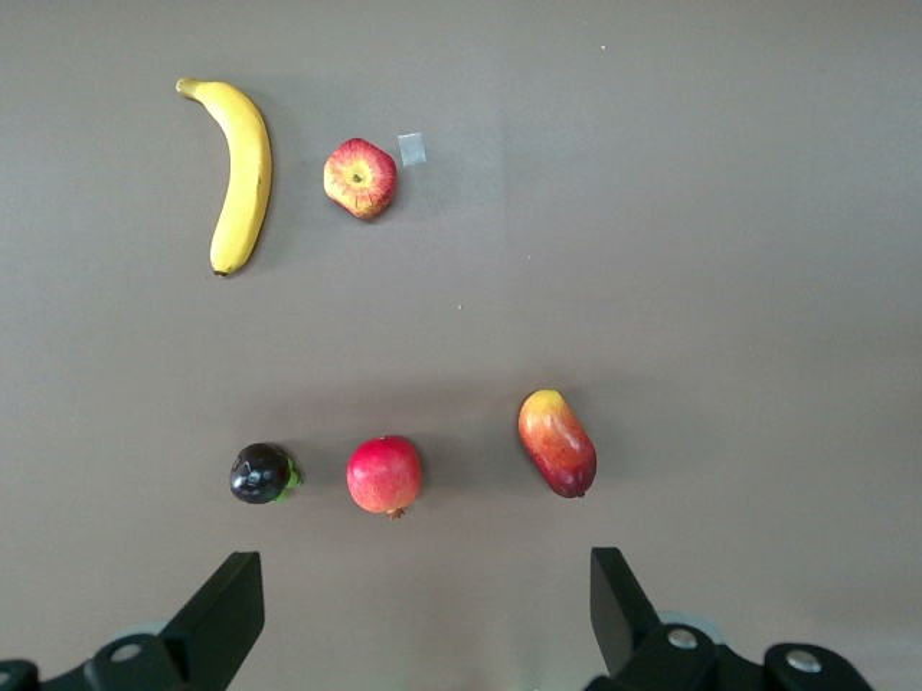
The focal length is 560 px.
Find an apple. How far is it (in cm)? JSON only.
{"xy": [360, 179], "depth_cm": 51.5}
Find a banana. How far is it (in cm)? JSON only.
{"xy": [241, 173], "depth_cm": 53.0}
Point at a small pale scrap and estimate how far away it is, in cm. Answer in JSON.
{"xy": [414, 150], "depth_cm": 56.5}
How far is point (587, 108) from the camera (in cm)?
56.2
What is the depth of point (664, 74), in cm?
55.8
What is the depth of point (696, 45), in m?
0.554
